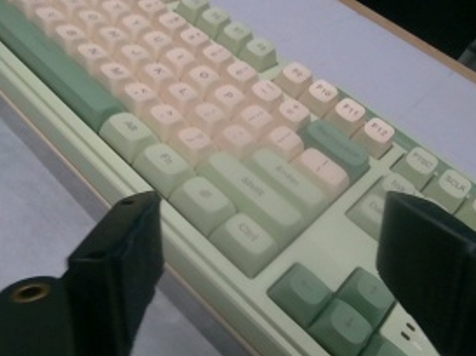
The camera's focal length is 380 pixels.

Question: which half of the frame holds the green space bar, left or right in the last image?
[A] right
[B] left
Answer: B

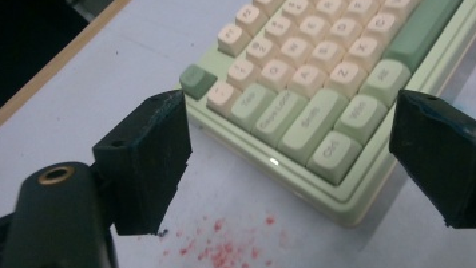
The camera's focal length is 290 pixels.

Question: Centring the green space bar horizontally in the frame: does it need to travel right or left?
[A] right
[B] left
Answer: B

